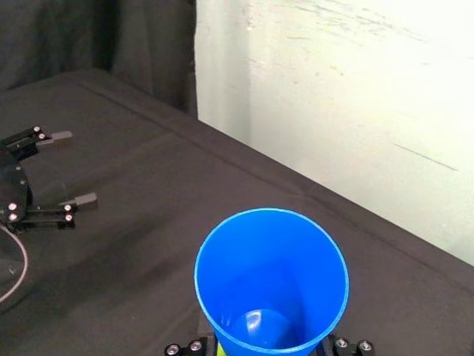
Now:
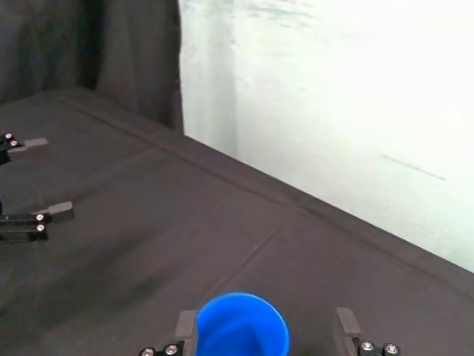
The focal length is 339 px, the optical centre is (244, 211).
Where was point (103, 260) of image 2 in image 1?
[122, 243]
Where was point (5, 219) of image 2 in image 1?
[37, 209]
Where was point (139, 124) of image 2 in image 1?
[154, 109]
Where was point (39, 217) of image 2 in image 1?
[67, 207]
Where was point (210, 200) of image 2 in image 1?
[223, 187]
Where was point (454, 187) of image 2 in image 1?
[464, 178]
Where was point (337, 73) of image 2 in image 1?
[352, 59]
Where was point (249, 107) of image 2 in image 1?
[262, 90]
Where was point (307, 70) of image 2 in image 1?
[322, 55]
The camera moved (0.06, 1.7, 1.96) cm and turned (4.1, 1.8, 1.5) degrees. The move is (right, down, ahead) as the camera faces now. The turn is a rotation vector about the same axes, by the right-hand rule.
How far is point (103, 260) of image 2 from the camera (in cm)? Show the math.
In image 1: (122, 243)
Lens distortion: small
Corrected for the turn = (122, 243) rotated by (-4.1, -1.8, -1.5) degrees = (110, 272)
Parallax in y = 272 - 260 = 12 px
Pixels from centre = 272 - 211 = 61 px
Depth = (focal length * move down - pixels from centre * move ahead) / parallax = (339 * 1.7 - 61 * 1.96) / 12 = (576.3 - 119.56) / 12 = 456.74 / 12 = 38.1 cm
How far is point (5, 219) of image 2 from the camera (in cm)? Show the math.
In image 1: (37, 209)
Lens distortion: small
Corrected for the turn = (37, 209) rotated by (-4.1, -1.8, -1.5) degrees = (22, 239)
Parallax in y = 239 - 219 = 20 px
Pixels from centre = 239 - 211 = 28 px
Depth = (focal length * move down - pixels from centre * move ahead) / parallax = (339 * 1.7 - 28 * 1.96) / 20 = (576.3 - 54.88) / 20 = 521.42 / 20 = 26.1 cm
